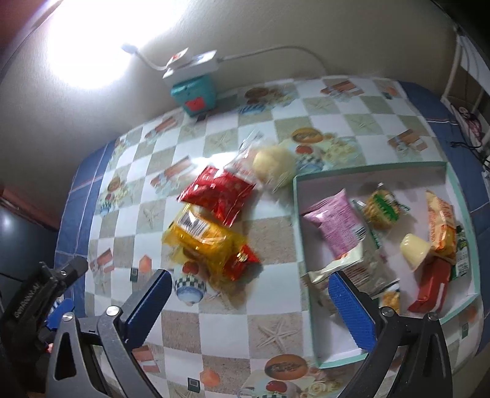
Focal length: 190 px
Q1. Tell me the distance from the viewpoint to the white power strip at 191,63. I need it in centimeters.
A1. about 25.9 cm

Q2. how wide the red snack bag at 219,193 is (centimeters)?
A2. about 7.7 cm

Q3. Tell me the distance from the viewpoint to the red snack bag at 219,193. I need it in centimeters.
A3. about 23.8 cm

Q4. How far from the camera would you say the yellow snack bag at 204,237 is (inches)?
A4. about 8.6 in

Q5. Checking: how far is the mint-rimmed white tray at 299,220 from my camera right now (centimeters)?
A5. about 20.6 cm

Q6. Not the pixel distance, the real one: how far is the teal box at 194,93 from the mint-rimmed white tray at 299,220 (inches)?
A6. about 12.6 in

